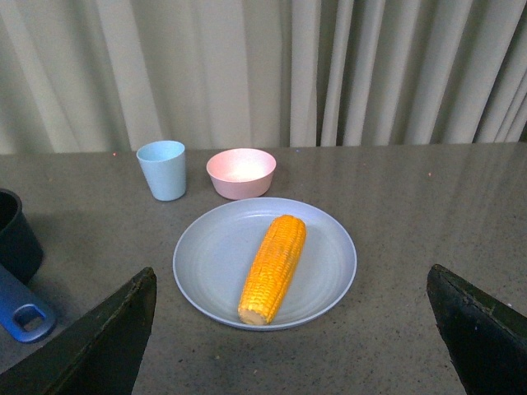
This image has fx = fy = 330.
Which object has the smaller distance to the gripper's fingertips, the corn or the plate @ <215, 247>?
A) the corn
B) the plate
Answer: A
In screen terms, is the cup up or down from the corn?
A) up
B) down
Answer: A
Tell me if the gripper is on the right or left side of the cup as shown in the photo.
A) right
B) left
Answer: A
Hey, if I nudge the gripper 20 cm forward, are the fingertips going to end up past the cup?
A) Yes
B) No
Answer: B
